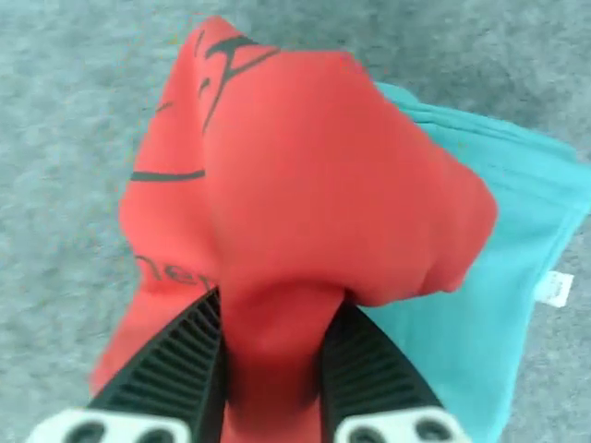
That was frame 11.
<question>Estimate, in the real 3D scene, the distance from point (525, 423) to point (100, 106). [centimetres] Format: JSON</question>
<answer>{"value_cm": 30.6}</answer>
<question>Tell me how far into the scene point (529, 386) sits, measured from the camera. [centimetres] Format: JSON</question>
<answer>{"value_cm": 24.5}</answer>
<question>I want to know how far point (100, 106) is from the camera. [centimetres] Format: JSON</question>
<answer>{"value_cm": 23.4}</answer>
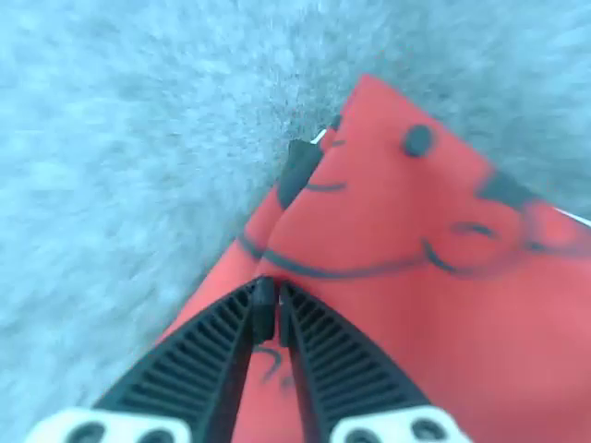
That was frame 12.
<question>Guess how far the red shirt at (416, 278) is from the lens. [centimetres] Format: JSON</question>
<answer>{"value_cm": 16.3}</answer>
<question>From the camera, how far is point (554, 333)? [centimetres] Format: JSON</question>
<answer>{"value_cm": 16.1}</answer>
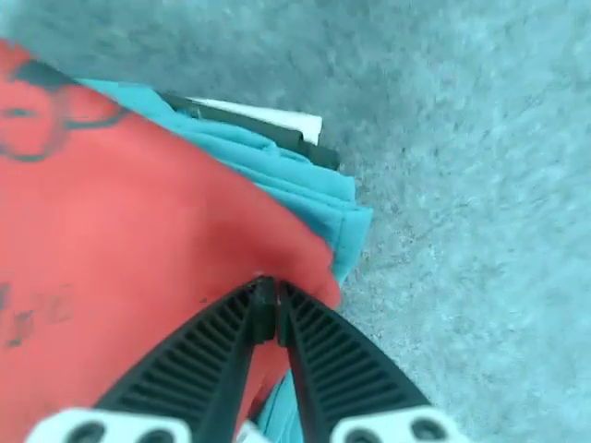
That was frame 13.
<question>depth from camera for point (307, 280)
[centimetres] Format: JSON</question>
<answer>{"value_cm": 14.4}</answer>
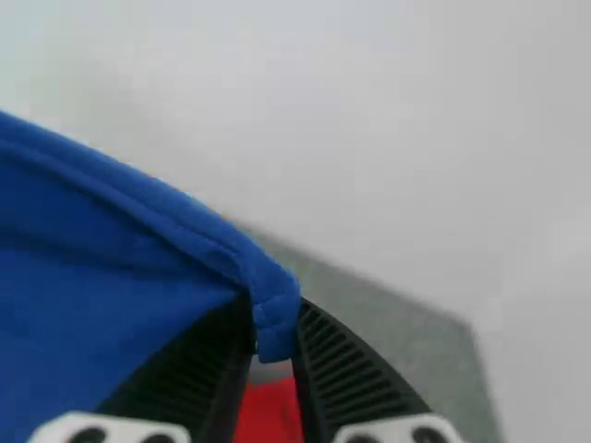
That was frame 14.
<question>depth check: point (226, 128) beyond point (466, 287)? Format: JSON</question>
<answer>{"value": false}</answer>
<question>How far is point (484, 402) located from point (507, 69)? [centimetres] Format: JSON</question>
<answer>{"value_cm": 42.6}</answer>
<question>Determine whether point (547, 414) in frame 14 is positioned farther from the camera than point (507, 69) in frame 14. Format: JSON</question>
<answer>{"value": true}</answer>
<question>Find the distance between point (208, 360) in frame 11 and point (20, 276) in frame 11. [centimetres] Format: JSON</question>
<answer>{"value_cm": 20.2}</answer>
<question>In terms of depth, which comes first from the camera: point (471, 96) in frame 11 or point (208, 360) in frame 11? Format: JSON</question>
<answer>{"value": "point (208, 360) in frame 11"}</answer>
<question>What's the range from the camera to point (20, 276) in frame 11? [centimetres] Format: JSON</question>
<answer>{"value_cm": 23.9}</answer>
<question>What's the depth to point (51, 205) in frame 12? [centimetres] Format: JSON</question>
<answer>{"value_cm": 17.5}</answer>
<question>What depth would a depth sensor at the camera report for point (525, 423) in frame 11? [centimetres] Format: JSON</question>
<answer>{"value_cm": 24.6}</answer>
